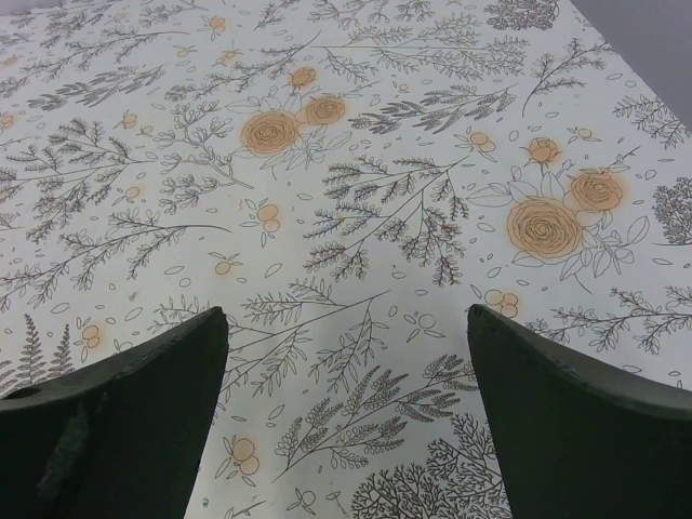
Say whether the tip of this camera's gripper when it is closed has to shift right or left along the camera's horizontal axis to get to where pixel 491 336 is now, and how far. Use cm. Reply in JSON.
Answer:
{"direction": "right", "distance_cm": 4.4}

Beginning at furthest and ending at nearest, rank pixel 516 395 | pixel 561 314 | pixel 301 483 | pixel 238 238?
pixel 238 238 → pixel 561 314 → pixel 301 483 → pixel 516 395

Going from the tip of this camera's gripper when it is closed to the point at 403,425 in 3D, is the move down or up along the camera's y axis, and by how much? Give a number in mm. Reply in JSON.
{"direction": "down", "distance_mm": 54}

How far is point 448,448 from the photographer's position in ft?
0.613

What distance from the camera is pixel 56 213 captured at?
0.883ft

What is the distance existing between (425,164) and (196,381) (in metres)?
0.192

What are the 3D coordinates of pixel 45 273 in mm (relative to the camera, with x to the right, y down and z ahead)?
(-181, 5, 249)

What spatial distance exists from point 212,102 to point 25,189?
13.8cm

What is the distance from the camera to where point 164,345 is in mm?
105

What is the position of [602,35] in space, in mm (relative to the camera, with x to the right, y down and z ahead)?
(184, -167, 304)

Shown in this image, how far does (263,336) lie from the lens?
21.8 cm

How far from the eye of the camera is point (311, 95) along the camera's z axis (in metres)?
0.297

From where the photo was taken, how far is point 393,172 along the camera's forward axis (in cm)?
26.0

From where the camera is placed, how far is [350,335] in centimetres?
21.5

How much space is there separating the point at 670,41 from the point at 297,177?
0.266 m

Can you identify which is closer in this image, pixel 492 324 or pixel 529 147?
pixel 492 324

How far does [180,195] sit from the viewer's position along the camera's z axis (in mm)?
267

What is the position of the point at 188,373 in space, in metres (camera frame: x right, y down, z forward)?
(-0.043, 0.029, 0.113)

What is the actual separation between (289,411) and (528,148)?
0.674 feet

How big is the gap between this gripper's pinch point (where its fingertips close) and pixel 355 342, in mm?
67

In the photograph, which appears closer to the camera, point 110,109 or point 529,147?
point 529,147

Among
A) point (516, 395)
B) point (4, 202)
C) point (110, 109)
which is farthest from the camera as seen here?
point (110, 109)

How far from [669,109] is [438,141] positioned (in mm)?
147

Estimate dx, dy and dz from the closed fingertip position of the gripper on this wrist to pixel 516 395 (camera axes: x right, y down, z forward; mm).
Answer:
(44, 14, -43)

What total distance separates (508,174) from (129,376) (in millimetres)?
230

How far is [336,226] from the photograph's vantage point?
24.5cm
